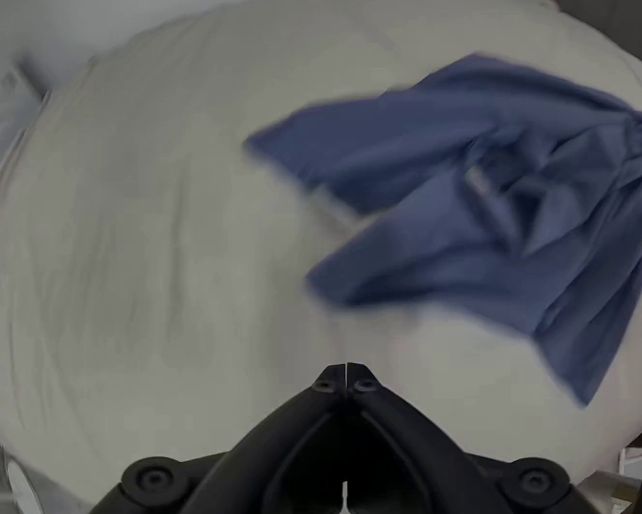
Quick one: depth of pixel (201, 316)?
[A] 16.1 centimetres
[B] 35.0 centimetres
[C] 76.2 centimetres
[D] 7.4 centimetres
[A] 16.1 centimetres
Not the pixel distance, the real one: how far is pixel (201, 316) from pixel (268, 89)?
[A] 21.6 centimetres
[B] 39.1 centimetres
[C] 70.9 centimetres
[A] 21.6 centimetres
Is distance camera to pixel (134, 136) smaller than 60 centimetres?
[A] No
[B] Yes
[B] Yes
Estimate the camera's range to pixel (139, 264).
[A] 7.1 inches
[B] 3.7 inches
[A] 7.1 inches
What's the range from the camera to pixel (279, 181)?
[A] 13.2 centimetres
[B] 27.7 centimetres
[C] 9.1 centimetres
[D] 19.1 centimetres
[D] 19.1 centimetres
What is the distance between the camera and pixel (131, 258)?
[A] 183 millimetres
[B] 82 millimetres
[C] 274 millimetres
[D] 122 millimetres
[A] 183 millimetres
